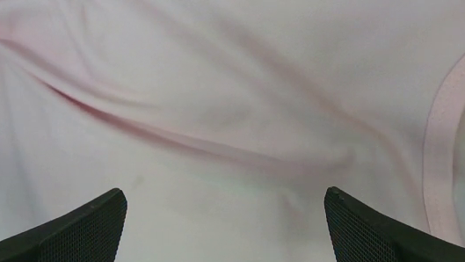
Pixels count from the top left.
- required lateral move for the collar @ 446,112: Right
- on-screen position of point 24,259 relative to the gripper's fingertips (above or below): Below
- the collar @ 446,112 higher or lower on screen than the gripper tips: Higher
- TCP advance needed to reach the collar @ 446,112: 4.9 cm
